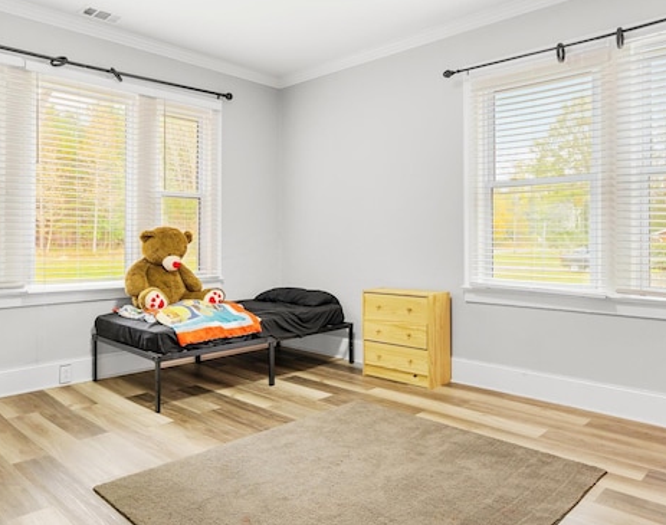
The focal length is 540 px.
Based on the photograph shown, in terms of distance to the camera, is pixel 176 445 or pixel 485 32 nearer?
pixel 176 445

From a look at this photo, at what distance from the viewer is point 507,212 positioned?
3.88 m

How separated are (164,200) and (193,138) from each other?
0.63 meters

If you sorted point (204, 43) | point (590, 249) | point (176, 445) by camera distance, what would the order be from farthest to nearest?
point (204, 43)
point (590, 249)
point (176, 445)

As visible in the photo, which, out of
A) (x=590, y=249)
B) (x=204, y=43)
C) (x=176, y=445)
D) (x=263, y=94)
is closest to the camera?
(x=176, y=445)

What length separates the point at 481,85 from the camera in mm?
3987

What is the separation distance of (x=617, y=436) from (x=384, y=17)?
3152mm

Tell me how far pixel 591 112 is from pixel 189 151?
312 centimetres

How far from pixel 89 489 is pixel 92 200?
2.46 m

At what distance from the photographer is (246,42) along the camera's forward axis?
4451 mm

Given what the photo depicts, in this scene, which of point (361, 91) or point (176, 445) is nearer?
point (176, 445)

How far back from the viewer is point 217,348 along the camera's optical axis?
12.0 feet

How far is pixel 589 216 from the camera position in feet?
11.4

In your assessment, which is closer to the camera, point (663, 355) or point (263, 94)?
point (663, 355)

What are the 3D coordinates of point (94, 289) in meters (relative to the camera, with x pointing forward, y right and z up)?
(4.03, -1.82, -0.21)

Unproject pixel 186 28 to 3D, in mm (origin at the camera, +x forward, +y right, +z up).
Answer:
(4141, -1113, 1763)

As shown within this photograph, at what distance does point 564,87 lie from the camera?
360 cm

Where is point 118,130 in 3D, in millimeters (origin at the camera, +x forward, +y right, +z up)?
(4208, -1674, 1025)

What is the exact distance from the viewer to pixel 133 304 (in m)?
4.14

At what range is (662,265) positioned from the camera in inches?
125

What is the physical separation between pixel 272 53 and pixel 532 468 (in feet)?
12.6

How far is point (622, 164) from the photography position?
333 centimetres

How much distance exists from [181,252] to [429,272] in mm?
1993
